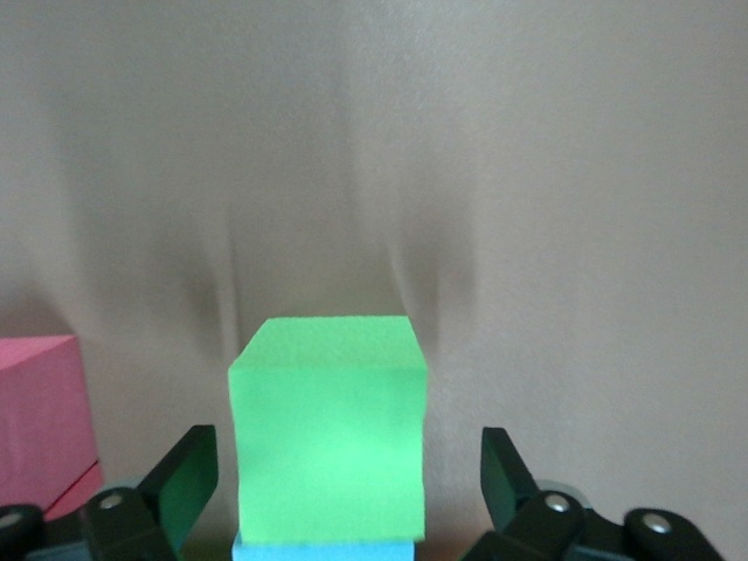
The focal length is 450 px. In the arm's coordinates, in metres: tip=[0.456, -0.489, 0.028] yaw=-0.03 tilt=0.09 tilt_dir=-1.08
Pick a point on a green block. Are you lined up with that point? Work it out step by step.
Green block: at (327, 438)
Spot straight below the gripper: (349, 456)
Error right in the picture ≈ -0.005 m
Error up in the picture ≈ 0.025 m
Picture right, in the arm's axes = (cos(yaw), sin(yaw)) = (cos(-0.03), sin(-0.03)) = (1.000, -0.030)
Picture up, in the arm's axes = (-sin(yaw), cos(yaw)) = (0.030, 1.000)
Move = error right · picture right + error up · picture up = -0.005 · (1.000, -0.030) + 0.025 · (0.030, 1.000) = (-0.004, 0.025) m
Target = tip + move = (0.456, -0.489) + (-0.004, 0.025) = (0.452, -0.464) m
Length of the move = √((-0.004)² + 0.025²) = 0.025 m
Lined up (within 0.02 m)? 0.025 ≥ 0.02, so no
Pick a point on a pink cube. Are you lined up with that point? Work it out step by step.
Pink cube: at (41, 421)
Spot straight below the gripper: (349, 456)
Error right in the picture ≈ -0.113 m
Error up in the picture ≈ 0.014 m
Picture right, in the arm's axes = (cos(yaw), sin(yaw)) = (cos(-0.03), sin(-0.03)) = (1.000, -0.030)
Picture up, in the arm's axes = (-sin(yaw), cos(yaw)) = (0.030, 1.000)
Move = error right · picture right + error up · picture up = -0.113 · (1.000, -0.030) + 0.014 · (0.030, 1.000) = (-0.113, 0.017) m
Target = tip + move = (0.456, -0.489) + (-0.113, 0.017) = (0.343, -0.472) m
Length of the move = √((-0.113)² + 0.017²) = 0.114 m
Lined up (within 0.02 m)? 0.114 ≥ 0.02, so no
